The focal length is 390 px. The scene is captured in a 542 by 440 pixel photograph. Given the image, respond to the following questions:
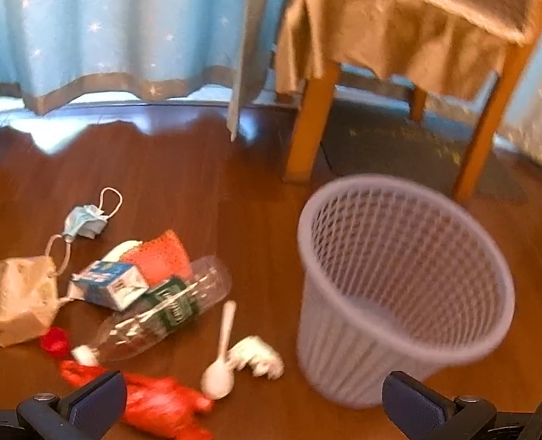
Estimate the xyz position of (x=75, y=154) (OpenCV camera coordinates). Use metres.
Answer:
(-0.373, -0.136, 0.716)

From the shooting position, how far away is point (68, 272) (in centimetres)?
50.8

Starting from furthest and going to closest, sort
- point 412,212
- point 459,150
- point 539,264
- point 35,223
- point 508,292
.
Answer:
point 459,150 → point 539,264 → point 35,223 → point 412,212 → point 508,292

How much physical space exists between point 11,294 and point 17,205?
0.736 ft

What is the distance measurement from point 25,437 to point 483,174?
1.051 m

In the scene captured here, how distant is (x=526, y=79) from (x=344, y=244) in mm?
884

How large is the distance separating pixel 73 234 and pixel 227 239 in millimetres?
229

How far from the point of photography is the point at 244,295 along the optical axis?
52.6cm

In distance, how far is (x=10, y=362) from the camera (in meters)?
0.392

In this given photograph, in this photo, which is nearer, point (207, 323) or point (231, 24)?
point (207, 323)

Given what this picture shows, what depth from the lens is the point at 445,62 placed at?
566 millimetres

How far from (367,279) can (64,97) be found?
72.7 centimetres

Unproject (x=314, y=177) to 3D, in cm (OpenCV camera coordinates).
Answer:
(8.2, -8.1, 75.5)

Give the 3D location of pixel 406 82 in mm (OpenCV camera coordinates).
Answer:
(352, -362, 968)

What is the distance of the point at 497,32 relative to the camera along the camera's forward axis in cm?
53.3

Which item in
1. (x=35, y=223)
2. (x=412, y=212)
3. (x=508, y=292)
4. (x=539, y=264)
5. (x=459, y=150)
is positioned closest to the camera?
(x=508, y=292)

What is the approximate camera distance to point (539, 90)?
918 millimetres

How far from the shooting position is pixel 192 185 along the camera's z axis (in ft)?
2.245

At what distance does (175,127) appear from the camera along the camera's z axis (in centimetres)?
83.0

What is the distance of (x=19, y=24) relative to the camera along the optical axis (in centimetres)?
61.8

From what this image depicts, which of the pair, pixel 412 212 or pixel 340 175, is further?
pixel 340 175

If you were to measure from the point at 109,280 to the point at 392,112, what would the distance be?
877 mm

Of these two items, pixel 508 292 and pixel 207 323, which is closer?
pixel 508 292
